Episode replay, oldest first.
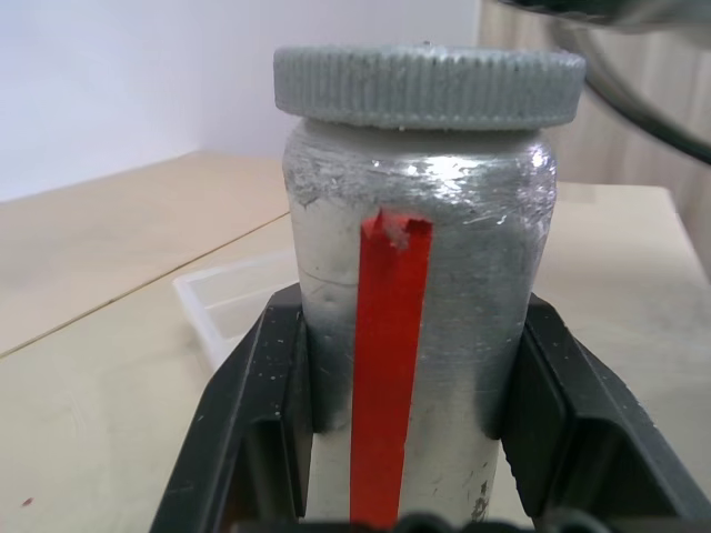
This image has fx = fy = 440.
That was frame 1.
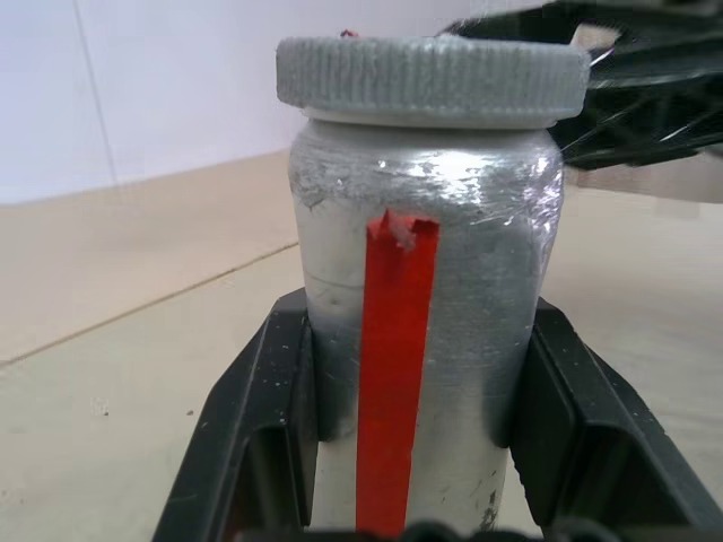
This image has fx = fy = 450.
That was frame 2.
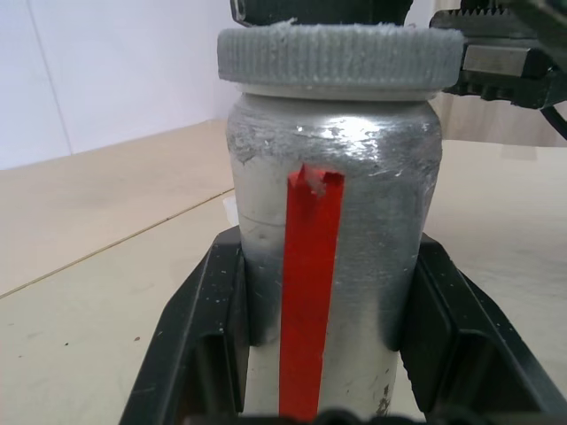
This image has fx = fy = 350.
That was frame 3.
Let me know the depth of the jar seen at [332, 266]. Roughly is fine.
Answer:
Its depth is about 6cm.
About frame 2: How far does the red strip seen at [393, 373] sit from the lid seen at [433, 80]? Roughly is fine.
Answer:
Estimated: 4cm.
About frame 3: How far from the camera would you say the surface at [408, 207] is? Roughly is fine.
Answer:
The camera is 6cm from the surface at [408, 207].
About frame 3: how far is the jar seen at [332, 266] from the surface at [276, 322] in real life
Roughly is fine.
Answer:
roughly 2cm
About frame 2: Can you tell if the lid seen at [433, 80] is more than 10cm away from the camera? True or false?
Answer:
false
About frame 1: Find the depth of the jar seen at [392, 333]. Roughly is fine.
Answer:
Around 6cm.
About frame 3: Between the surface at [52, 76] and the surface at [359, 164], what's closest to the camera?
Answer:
I'd say the surface at [359, 164].
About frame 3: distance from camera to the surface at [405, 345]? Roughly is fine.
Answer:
Looks like 8cm.
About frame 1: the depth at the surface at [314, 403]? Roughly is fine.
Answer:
Its depth is about 8cm.
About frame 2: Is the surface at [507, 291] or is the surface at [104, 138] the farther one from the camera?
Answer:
The surface at [104, 138] is further.
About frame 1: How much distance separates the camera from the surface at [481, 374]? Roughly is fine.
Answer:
It's 7cm away.
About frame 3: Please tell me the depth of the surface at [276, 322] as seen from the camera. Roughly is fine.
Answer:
Around 7cm.
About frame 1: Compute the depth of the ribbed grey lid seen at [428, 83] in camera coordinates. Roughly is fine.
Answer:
Somewhere near 5cm.
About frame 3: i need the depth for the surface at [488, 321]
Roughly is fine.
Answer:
I'd say 6cm.
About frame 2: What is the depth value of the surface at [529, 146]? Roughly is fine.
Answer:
Around 6cm.
